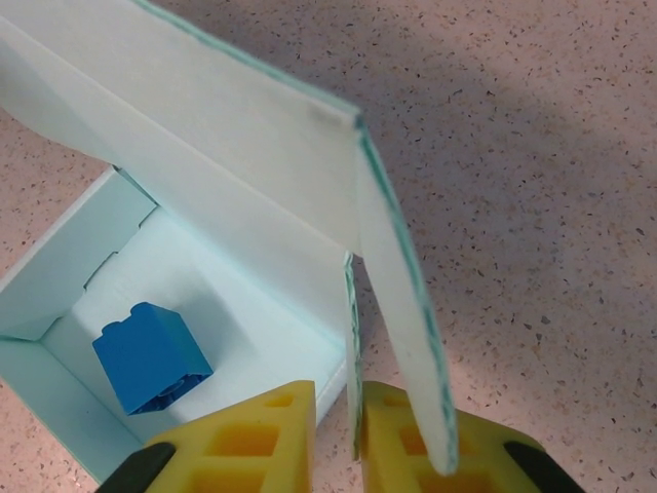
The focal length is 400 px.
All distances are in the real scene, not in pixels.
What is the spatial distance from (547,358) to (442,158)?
4.64 inches

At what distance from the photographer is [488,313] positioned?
201mm

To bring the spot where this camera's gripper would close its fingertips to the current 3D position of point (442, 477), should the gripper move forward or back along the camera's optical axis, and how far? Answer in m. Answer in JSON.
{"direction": "back", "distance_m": 0.035}

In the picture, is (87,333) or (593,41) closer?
(87,333)

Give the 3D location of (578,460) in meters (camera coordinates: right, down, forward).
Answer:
(0.111, 0.094, 0.178)

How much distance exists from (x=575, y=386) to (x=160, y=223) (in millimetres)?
233

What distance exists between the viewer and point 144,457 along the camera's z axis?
6.0cm

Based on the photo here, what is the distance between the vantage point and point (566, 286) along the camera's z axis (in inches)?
7.92

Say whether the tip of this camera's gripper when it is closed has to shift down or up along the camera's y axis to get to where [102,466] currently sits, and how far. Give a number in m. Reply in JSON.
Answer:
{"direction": "down", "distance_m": 0.058}

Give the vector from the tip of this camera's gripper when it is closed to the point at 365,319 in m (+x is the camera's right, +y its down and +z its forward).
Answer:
(0.017, 0.001, 0.113)

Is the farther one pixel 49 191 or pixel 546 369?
pixel 49 191

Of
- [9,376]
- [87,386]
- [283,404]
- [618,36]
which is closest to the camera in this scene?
[283,404]

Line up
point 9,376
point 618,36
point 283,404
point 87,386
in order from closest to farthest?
point 283,404 < point 9,376 < point 87,386 < point 618,36

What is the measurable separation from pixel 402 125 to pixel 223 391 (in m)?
0.178

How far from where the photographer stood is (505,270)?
0.206m

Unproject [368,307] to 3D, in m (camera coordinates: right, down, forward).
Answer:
(0.020, 0.029, 0.208)

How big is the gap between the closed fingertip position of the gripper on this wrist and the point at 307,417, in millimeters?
20

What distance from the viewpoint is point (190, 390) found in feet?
0.671

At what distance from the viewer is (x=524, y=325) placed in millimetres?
198

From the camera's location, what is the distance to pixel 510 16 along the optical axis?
0.827ft

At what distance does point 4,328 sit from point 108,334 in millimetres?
57

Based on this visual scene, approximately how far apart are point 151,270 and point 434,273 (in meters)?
0.156

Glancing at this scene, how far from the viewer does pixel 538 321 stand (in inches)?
7.77

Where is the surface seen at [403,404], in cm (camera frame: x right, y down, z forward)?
(1.4, 3.0, 7.7)

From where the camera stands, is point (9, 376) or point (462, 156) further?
point (462, 156)

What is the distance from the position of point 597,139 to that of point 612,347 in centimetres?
11.4

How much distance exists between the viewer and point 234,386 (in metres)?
0.203
